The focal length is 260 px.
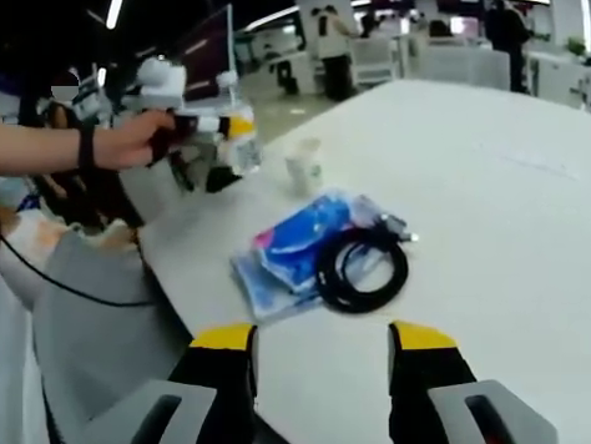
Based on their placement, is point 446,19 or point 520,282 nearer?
point 520,282

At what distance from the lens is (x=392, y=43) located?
7.618 feet

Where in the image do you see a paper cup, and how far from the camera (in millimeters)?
(303, 165), 403 millimeters

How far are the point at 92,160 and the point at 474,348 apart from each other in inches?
19.00

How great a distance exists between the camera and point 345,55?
2740 mm

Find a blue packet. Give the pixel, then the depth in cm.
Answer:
[292,251], 30.4 cm

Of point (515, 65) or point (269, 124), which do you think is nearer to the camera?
point (515, 65)

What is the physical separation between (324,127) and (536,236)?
1.920ft

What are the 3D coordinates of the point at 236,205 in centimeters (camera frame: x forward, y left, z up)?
(49.1, 11.2, 3.1)

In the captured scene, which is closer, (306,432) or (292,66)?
(306,432)

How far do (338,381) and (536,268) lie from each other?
261 millimetres

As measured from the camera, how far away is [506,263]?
0.236 meters

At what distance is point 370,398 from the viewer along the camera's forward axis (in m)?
0.187

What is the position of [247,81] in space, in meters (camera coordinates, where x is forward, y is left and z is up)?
(4.354, 0.930, 2.580)

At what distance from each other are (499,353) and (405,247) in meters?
0.176

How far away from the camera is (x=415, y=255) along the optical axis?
29.5cm

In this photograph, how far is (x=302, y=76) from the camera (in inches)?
150.68

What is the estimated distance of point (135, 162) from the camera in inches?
12.25

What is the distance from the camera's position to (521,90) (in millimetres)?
1660

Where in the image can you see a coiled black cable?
[359, 272]
